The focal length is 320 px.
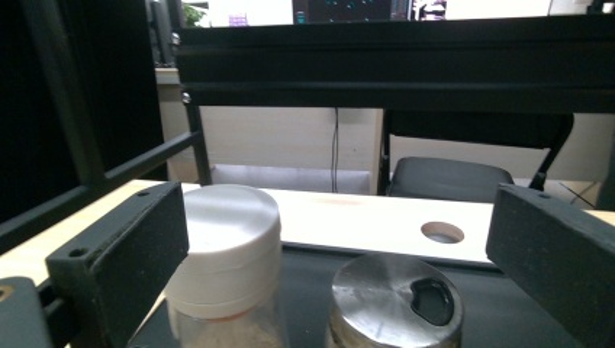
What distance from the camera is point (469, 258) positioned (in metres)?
0.361

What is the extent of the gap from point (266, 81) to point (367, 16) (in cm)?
163.6

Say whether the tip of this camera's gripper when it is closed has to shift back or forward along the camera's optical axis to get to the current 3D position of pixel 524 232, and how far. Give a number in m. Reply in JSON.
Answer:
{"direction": "back", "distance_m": 0.032}

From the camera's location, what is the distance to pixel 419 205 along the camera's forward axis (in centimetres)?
48.7

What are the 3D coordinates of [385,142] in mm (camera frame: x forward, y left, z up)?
(1057, -261, 106)

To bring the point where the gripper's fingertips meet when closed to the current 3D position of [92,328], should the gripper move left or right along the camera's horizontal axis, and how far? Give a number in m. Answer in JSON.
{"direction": "left", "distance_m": 0.049}

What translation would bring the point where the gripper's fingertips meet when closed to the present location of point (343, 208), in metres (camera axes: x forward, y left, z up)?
(0.373, -0.047, -0.045)

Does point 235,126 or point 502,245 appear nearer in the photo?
point 502,245

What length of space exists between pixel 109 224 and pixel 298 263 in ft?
0.954

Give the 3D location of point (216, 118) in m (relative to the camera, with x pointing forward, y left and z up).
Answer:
(1.698, 0.482, 0.302)

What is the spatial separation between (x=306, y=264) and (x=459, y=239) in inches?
8.09

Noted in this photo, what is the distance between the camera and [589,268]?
0.064m

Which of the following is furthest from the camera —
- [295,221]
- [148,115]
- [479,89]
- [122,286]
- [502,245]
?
[148,115]

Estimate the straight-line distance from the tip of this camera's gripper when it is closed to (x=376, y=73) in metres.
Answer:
0.164

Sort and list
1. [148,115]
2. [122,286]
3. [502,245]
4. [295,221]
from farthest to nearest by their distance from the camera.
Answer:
[148,115] > [295,221] > [502,245] > [122,286]

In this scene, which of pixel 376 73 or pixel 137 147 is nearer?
pixel 376 73

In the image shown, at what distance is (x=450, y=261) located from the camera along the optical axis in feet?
1.116

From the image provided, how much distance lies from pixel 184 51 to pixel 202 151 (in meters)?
0.103

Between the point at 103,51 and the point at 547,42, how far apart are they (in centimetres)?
156.6

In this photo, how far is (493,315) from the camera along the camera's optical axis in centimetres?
27.9

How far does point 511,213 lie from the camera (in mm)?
85

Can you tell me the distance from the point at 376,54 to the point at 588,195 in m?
1.771

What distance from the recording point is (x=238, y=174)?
5.819 feet

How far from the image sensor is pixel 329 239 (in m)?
0.402

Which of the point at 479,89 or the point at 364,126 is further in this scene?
the point at 364,126

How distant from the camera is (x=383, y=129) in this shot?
3.302 ft

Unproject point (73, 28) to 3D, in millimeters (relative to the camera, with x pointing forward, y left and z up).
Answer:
(1253, 932, 584)
